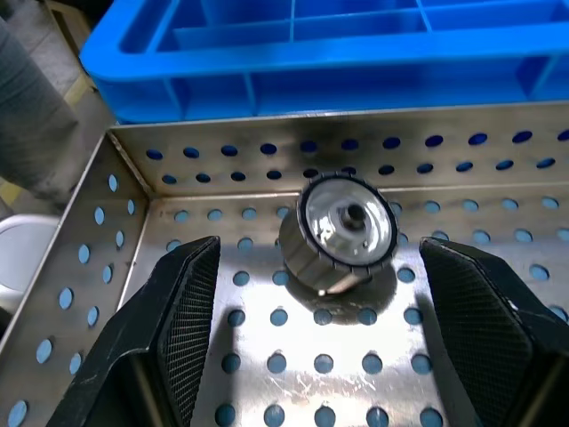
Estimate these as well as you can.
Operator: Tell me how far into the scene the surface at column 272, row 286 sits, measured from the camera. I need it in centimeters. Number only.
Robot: 12.8
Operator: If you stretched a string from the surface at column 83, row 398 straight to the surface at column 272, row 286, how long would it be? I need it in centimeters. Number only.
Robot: 8.0
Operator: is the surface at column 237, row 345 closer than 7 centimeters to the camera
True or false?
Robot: false
